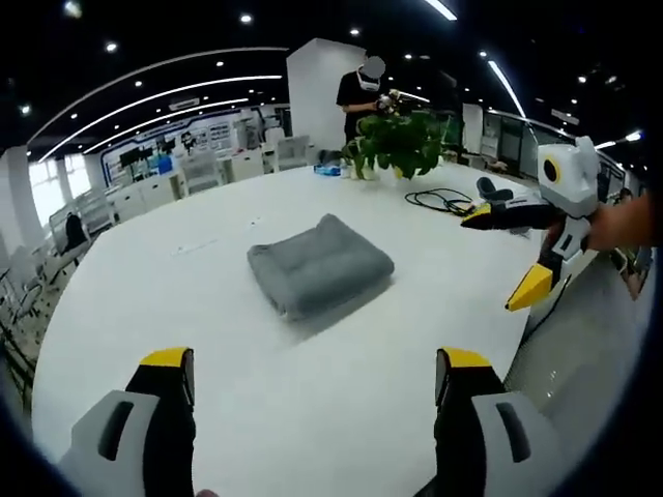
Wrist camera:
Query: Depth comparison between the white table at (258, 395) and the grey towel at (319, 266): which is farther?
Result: The grey towel.
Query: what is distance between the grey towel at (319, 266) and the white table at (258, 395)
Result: Approx. 19.3cm.
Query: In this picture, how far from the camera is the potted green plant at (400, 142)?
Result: Approx. 63.0cm.
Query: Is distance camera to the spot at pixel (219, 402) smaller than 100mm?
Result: No.
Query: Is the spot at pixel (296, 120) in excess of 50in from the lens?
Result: Yes.
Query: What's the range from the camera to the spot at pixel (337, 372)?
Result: Approx. 21.2cm.
